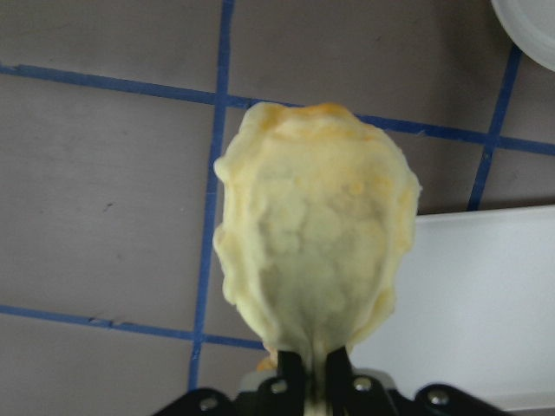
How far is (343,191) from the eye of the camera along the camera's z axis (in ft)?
0.432

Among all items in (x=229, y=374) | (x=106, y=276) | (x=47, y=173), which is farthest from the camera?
(x=229, y=374)

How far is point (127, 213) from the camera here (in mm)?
374

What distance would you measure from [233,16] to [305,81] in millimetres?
77

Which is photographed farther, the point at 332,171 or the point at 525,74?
the point at 525,74

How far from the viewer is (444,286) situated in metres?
0.383

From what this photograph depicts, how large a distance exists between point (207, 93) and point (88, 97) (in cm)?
10.3

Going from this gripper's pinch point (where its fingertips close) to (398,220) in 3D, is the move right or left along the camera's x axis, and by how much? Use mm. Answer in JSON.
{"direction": "right", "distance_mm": 28}

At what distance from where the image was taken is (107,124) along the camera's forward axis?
352mm

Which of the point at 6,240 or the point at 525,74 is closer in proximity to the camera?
the point at 525,74

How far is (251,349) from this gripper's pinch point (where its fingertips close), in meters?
0.269

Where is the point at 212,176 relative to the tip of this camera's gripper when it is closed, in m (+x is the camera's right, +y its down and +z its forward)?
(-0.071, -0.086, 0.202)

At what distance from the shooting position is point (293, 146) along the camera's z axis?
0.448 ft

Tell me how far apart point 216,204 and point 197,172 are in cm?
3.4

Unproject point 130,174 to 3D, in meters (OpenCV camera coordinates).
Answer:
(-0.134, -0.030, 0.364)

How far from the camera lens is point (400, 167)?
135 millimetres

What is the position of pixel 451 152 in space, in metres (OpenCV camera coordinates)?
(0.149, -0.049, 0.351)

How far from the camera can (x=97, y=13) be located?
0.327m

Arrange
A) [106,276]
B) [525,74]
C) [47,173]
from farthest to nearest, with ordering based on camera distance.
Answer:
[106,276] > [47,173] > [525,74]

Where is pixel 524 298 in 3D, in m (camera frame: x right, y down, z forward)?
(0.234, 0.087, 0.384)

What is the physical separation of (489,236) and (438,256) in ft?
0.160

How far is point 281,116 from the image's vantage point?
5.61 inches

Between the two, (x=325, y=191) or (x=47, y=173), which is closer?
(x=325, y=191)

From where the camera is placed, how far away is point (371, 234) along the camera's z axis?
131 mm

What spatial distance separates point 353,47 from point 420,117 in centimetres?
8.2

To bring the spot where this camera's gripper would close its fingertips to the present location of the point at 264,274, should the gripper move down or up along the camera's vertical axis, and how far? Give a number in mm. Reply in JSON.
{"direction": "up", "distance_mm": 36}

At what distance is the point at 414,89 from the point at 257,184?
0.252m
